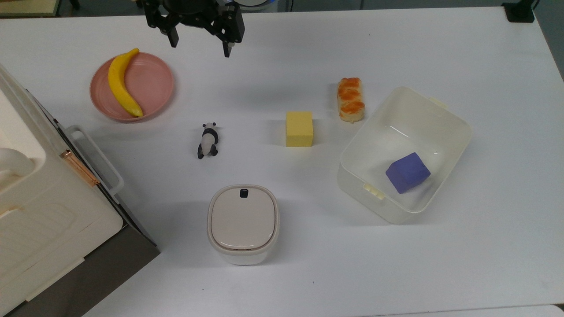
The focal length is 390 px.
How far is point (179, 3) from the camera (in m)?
0.535
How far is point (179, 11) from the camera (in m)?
0.548
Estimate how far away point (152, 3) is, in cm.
58.6
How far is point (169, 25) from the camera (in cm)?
61.3
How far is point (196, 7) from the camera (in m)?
0.545
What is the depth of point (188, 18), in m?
0.597
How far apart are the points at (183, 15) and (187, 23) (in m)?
0.022
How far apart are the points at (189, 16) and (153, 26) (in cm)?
7.4
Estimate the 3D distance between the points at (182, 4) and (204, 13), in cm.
4.9
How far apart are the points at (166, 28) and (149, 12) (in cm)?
3.6
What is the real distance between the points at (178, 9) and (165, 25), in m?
0.086
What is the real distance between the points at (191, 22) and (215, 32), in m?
0.039
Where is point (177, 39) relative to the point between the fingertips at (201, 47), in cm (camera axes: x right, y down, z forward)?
-4.1, -1.3, -0.1
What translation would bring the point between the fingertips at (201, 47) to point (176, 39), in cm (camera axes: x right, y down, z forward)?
-4.2, -1.3, 0.0
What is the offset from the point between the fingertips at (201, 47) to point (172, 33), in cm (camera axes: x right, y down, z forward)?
-4.3, -1.6, -2.5
